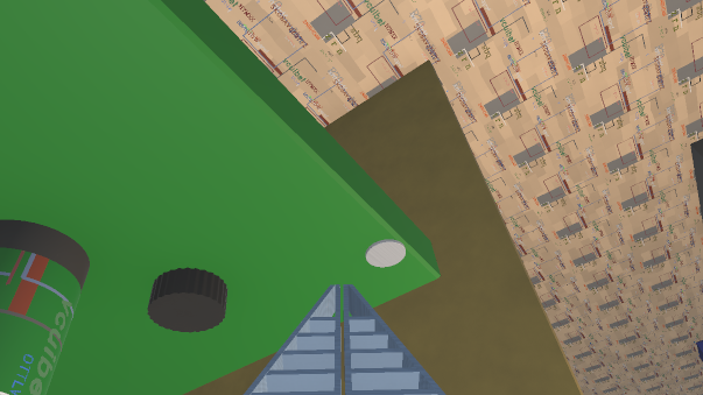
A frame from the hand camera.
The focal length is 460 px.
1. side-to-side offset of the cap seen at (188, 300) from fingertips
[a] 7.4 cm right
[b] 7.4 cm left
b
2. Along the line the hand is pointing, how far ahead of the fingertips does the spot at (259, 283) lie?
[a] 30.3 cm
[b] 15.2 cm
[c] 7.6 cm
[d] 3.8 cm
c
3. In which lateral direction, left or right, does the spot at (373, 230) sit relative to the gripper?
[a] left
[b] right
b
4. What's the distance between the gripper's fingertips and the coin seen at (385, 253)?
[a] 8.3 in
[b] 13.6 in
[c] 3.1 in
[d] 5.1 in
c
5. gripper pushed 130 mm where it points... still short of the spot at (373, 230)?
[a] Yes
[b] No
b
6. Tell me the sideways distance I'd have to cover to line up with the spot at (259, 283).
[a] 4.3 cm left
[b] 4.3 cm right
a
